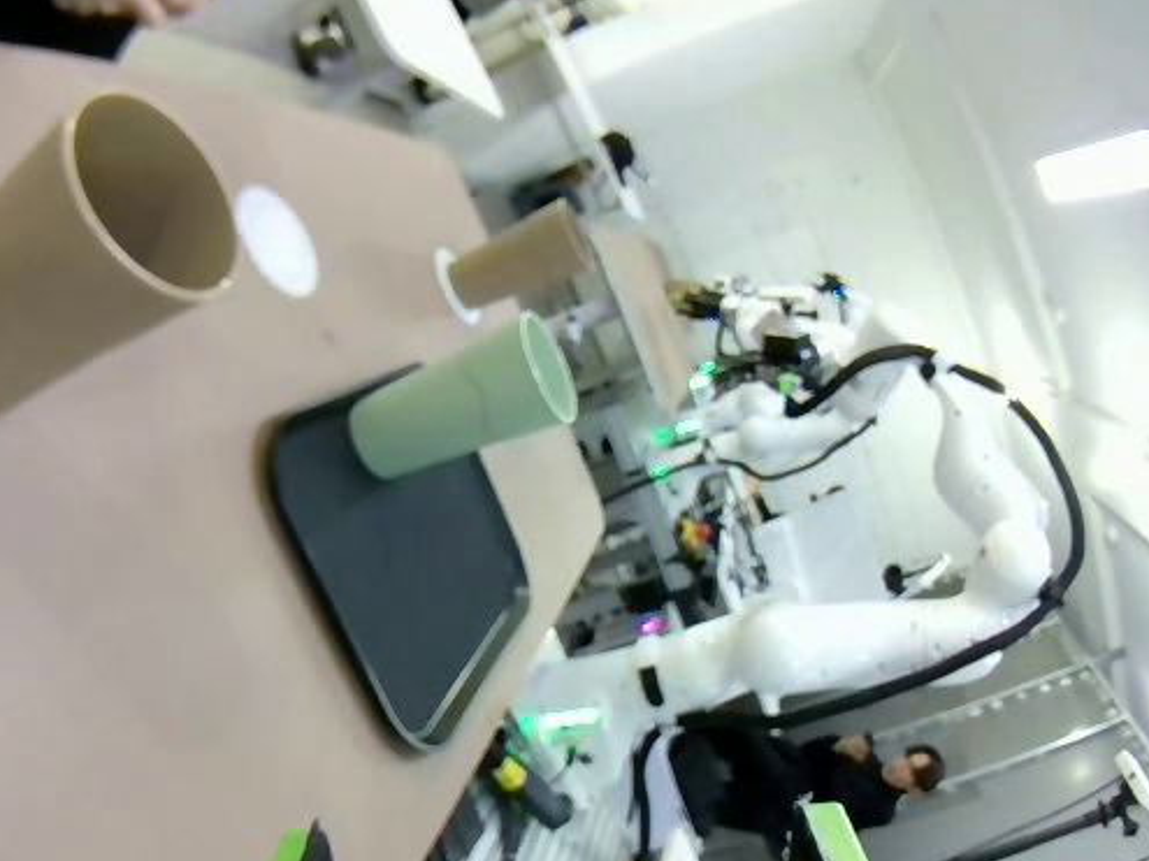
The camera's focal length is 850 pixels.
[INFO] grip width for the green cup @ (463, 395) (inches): 2.8
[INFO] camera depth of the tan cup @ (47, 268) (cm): 23.0
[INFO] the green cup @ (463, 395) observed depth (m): 0.590
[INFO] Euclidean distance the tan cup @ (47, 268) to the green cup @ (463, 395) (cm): 37.8
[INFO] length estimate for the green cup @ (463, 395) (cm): 17.3
